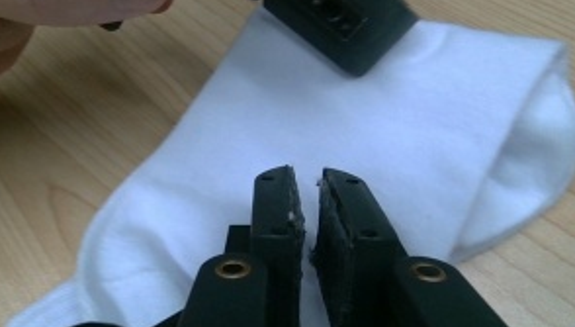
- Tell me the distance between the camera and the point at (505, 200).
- That's 12.9 centimeters.
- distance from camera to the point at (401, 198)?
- Its depth is about 10.2 centimeters.
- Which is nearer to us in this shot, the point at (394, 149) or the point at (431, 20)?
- The point at (394, 149).
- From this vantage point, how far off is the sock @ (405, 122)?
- About 11.5 centimeters.
